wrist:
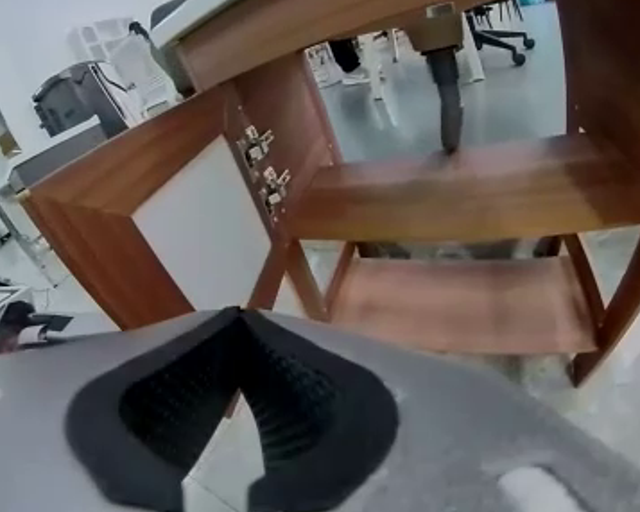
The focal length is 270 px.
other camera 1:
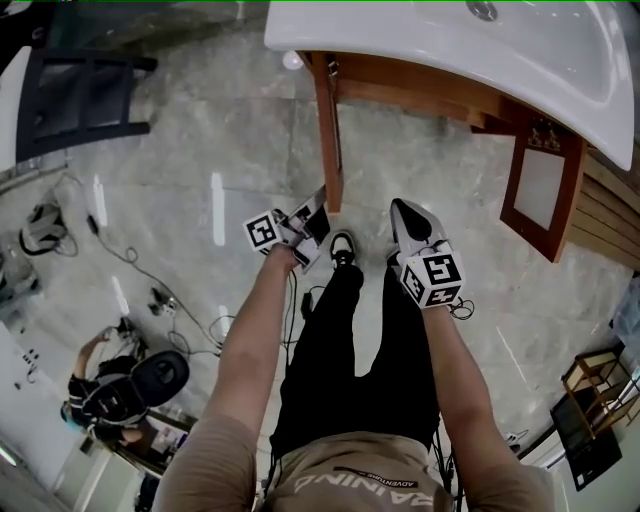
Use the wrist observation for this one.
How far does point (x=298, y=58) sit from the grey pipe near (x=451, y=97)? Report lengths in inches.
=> 13.3 inches
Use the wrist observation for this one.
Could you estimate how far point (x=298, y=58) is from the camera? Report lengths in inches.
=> 18.7 inches
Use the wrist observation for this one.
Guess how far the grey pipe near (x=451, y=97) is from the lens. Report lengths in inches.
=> 13.2 inches
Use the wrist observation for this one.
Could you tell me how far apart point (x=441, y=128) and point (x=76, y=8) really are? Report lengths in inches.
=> 161.4 inches
